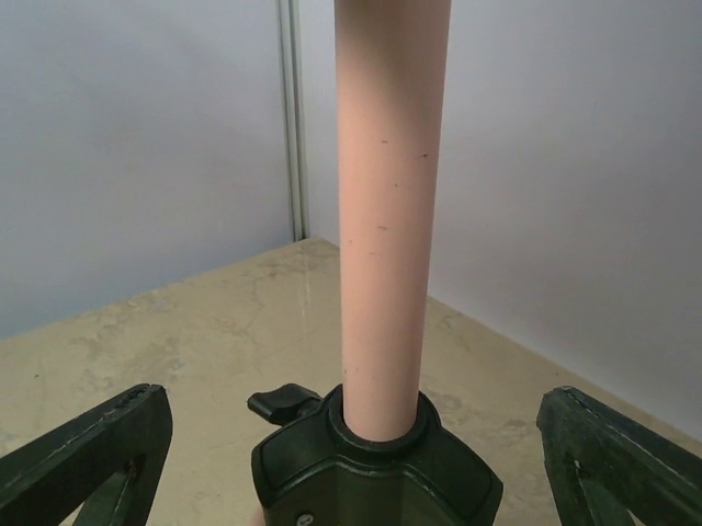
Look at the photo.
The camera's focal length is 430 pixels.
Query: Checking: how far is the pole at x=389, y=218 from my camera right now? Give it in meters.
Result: From where the picture was taken, the pole at x=389, y=218 is about 0.080 m away.
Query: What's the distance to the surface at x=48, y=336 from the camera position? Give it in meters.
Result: The surface at x=48, y=336 lies at roughly 0.603 m from the camera.
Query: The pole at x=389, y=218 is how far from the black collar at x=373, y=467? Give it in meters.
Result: The 3D distance between the black collar at x=373, y=467 and the pole at x=389, y=218 comes to 0.061 m.
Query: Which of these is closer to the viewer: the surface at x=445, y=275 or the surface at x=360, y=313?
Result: Depth-wise, of the surface at x=445, y=275 and the surface at x=360, y=313, the nearer is the surface at x=360, y=313.
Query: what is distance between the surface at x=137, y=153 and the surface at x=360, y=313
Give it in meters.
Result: The 3D distance between the surface at x=137, y=153 and the surface at x=360, y=313 comes to 0.697 m.
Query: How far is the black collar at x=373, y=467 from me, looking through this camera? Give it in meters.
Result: From the viewpoint of this photo, the black collar at x=373, y=467 is 0.102 m away.
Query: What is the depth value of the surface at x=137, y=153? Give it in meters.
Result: The camera sees the surface at x=137, y=153 at a depth of 0.673 m.
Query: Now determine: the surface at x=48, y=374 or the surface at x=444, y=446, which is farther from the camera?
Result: Ranking the surface at x=48, y=374 and the surface at x=444, y=446 by depth, the farther comes out as the surface at x=48, y=374.
